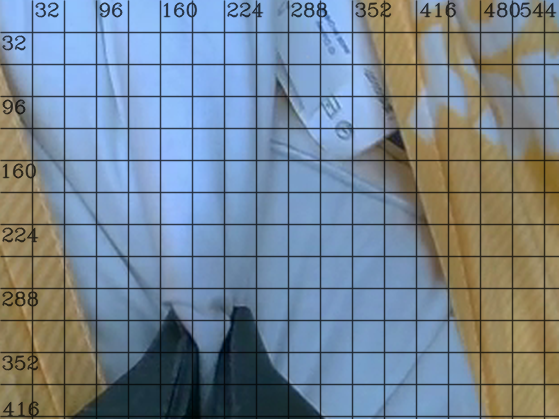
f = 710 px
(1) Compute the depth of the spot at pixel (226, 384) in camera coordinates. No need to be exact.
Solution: 4 inches
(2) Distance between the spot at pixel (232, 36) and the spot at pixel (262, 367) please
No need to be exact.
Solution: 3 inches
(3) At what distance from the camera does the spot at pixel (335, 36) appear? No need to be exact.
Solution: 7 inches
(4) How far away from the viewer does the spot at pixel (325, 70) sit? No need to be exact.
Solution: 7 inches
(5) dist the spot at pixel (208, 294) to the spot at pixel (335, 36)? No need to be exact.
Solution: 3 inches
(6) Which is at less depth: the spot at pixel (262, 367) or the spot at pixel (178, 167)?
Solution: The spot at pixel (262, 367)
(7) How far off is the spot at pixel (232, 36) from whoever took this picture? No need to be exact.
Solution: 6 inches
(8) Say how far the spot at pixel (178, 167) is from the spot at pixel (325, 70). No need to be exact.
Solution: 2 inches
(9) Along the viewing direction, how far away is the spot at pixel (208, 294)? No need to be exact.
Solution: 6 inches
